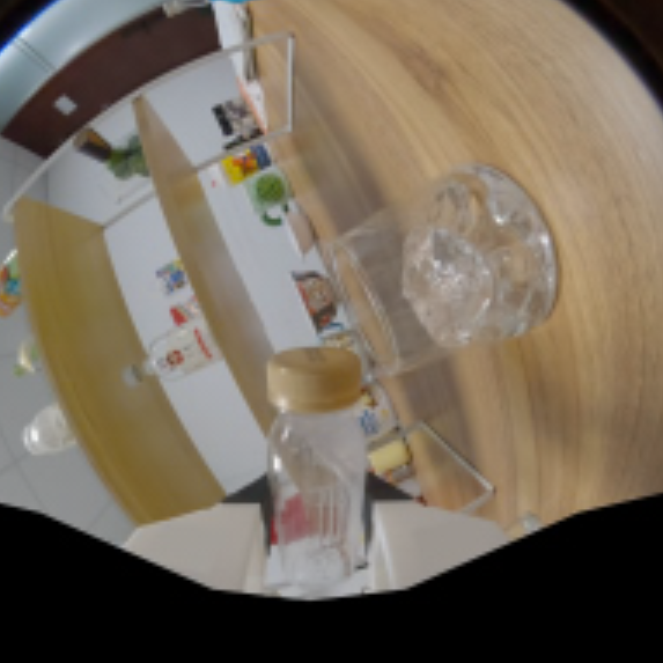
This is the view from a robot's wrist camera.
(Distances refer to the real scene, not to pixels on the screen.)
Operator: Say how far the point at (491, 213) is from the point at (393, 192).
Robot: 129 millimetres
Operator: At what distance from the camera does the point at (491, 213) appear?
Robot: 94 millimetres
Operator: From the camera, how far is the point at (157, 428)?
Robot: 315 millimetres
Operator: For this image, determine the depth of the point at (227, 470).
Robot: 2085 millimetres
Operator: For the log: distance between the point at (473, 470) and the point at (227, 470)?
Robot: 2245 millimetres
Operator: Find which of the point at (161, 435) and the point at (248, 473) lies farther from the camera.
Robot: the point at (248, 473)
